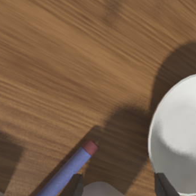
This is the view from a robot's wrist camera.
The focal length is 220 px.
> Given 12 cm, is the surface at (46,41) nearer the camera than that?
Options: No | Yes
No
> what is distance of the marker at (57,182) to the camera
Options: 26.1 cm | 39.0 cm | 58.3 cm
26.1 cm
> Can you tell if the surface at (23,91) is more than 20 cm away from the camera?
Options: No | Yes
Yes
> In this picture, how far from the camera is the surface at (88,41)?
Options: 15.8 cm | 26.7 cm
26.7 cm
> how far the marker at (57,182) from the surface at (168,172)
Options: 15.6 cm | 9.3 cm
15.6 cm
